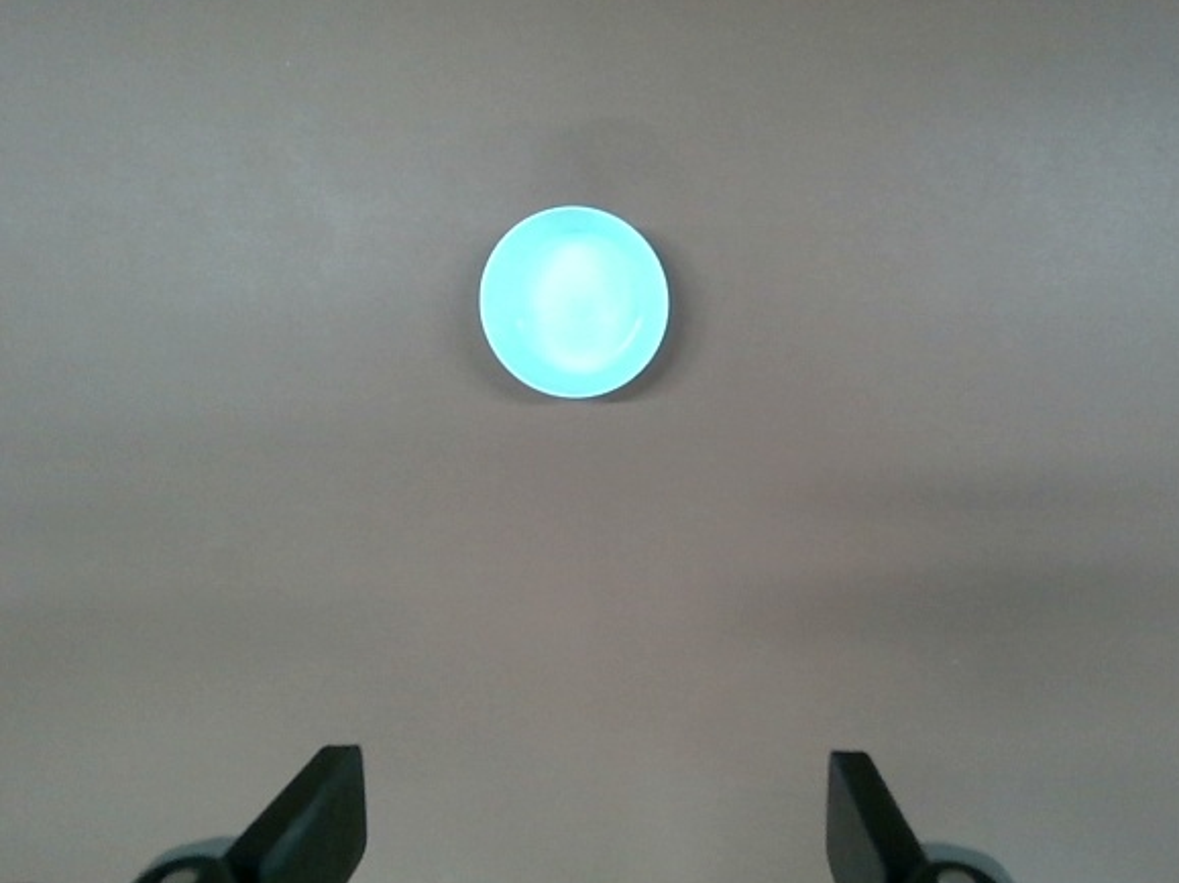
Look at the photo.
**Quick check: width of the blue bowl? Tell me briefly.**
That'd be about 0.121 m.

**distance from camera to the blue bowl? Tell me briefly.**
The blue bowl sits about 0.535 m away.

